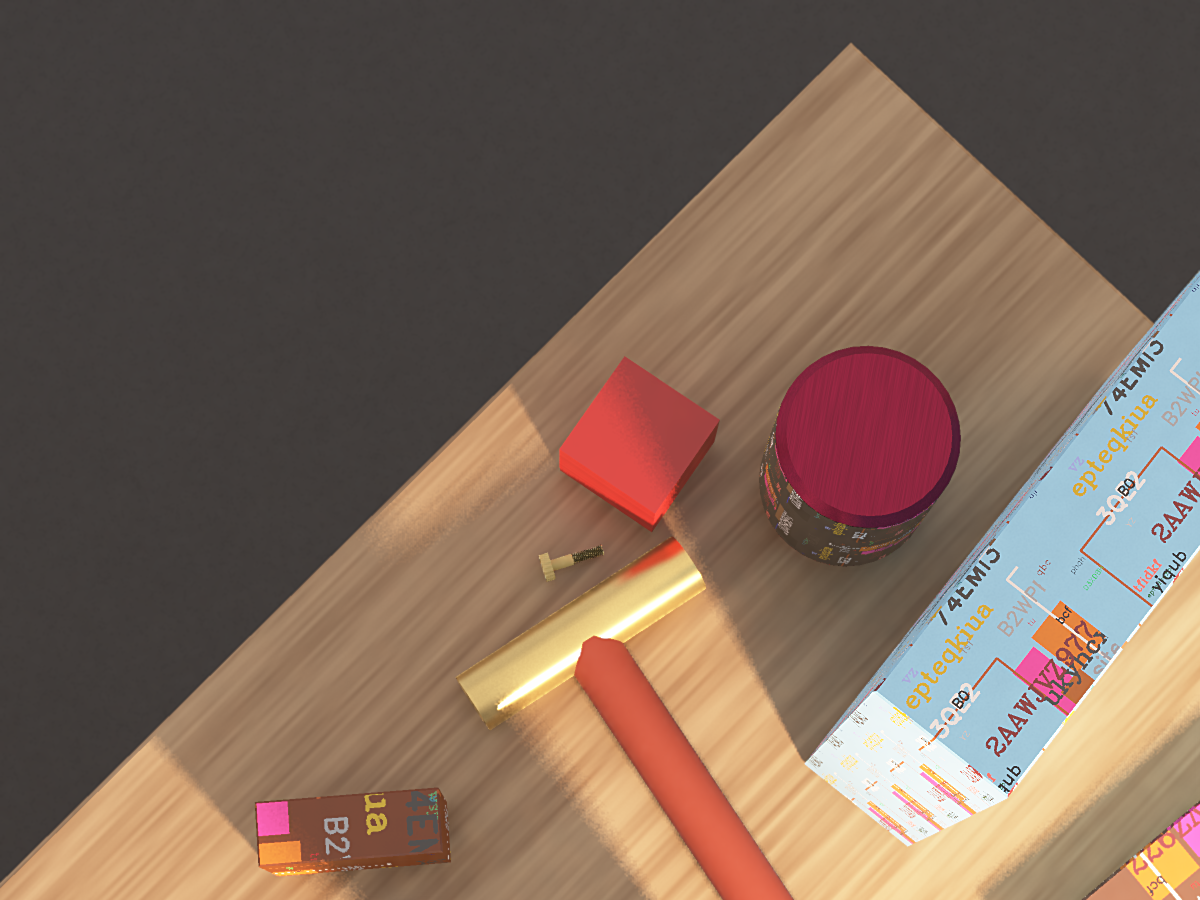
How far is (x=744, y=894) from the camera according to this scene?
47.37 inches

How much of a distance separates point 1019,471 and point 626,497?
0.178 meters

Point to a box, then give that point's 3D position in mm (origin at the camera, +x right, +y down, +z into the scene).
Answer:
(352, 832), at (-98, 151, 1149)

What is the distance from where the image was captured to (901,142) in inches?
50.82

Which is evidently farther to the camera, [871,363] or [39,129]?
[39,129]

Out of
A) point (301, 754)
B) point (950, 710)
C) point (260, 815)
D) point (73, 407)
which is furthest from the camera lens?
point (73, 407)

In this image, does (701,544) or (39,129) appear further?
(39,129)

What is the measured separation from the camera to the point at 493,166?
2.250 meters

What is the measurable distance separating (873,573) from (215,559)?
1.021m

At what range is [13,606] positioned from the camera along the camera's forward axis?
2.181m

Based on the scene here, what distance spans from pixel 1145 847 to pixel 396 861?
318 millimetres

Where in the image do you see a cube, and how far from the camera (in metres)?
(638, 444), 1.214 metres

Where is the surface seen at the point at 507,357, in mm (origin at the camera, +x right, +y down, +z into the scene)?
(-71, -71, 2221)

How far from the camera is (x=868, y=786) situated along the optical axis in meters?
1.159

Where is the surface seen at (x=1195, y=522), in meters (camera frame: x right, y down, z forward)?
(0.199, 0.024, 0.969)

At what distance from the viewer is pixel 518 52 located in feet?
7.438

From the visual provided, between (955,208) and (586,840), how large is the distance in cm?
32.2

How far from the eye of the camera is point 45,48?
226.4cm

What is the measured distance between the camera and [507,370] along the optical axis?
2219 mm
